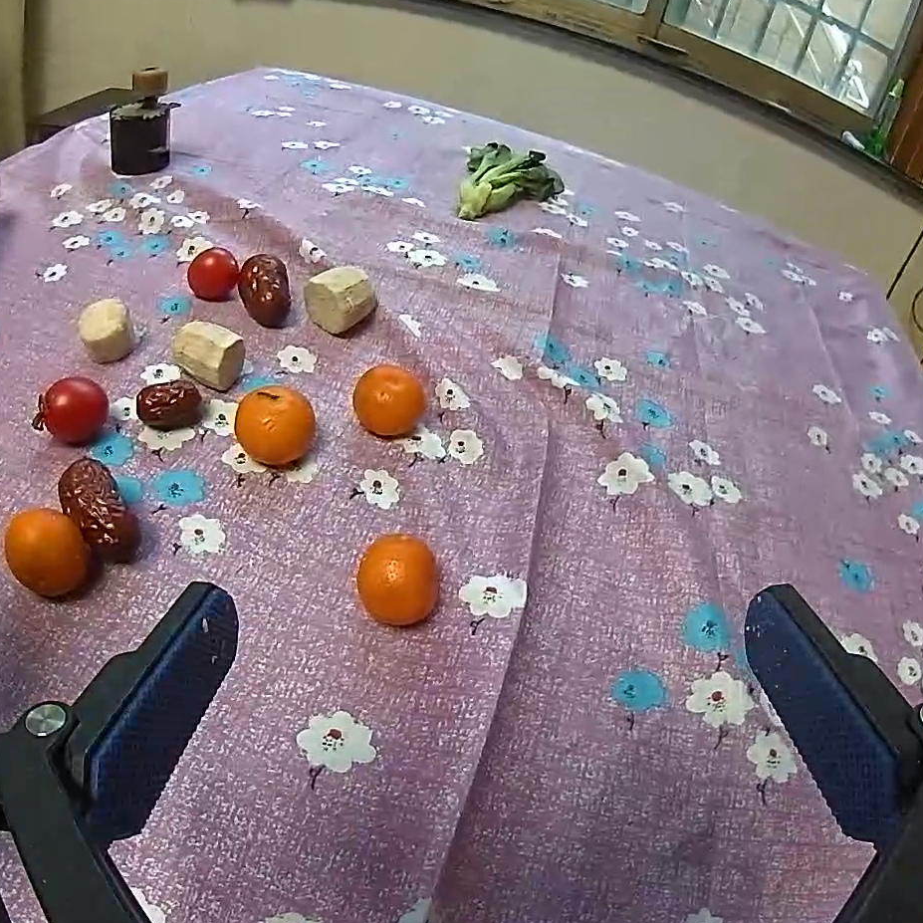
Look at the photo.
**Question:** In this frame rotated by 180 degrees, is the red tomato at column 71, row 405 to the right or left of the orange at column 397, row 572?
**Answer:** right

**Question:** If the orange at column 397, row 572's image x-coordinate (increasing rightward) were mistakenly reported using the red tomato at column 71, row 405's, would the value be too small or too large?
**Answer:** too small

